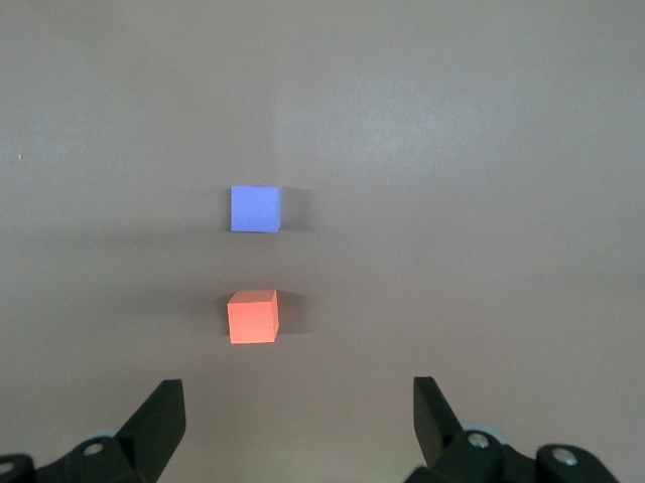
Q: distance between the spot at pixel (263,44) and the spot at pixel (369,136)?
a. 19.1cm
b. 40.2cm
a
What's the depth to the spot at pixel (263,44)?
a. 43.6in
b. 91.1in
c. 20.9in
c
